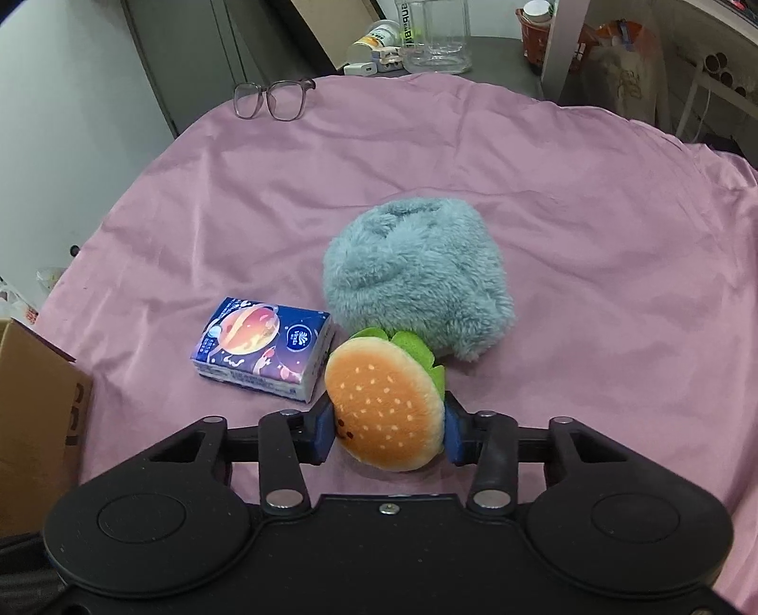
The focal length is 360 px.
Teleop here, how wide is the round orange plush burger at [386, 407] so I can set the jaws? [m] Looks like 0.039 metres.
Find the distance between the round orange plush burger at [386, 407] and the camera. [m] It's roughly 0.112 metres from the lens.
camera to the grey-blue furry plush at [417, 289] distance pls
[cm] Its depth is about 13.4 centimetres.
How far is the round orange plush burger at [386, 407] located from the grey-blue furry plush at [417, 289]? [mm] Estimated: 47 millimetres.
